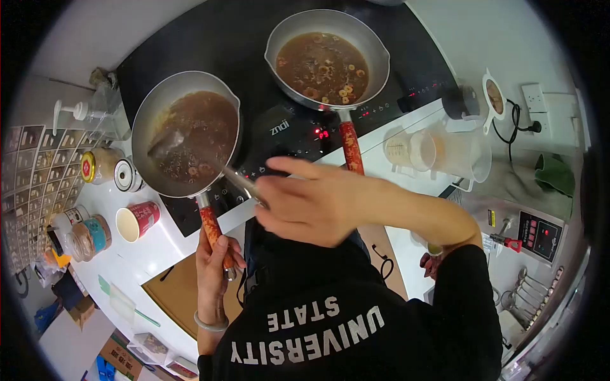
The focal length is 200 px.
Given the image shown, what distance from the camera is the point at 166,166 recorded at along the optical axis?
0.333 meters

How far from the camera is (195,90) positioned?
0.311 meters

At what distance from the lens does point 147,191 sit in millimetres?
407

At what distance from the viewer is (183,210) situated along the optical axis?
0.373m

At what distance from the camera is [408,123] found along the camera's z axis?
0.486 meters

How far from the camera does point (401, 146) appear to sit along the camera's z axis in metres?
0.413

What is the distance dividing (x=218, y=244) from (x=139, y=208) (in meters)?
0.275

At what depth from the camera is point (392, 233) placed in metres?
0.551

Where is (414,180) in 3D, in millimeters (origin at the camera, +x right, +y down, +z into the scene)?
(354, -52, 525)

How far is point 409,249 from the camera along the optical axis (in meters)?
0.567

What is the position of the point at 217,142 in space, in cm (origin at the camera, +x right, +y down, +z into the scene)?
(-15.7, -10.6, 34.1)

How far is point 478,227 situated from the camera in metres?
0.210

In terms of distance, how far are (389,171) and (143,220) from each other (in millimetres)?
657

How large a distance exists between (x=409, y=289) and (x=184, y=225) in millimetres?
787

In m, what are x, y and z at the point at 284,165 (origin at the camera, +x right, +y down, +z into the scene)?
(-0.015, -0.032, 0.189)

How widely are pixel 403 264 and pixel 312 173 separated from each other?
1.923 feet

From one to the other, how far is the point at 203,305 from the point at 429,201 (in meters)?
0.386
